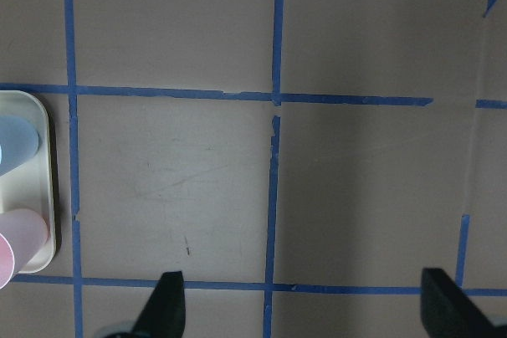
Q: Q: lateral offset of the pale blue cup at 19,137 from the end effector's fingertips. Answer in centimeters. Round it. Spell it out.
A: Left by twenty-eight centimetres
Q: How far above or below the gripper's pointing line is the pale blue cup at 19,137 in the wrist camera image (centimeters)? Round it. Spell it out.
A: Up by three centimetres
Q: Would moving the gripper 50 centimetres in its pointing direction leave it still before the pale blue cup at 19,137?
A: No
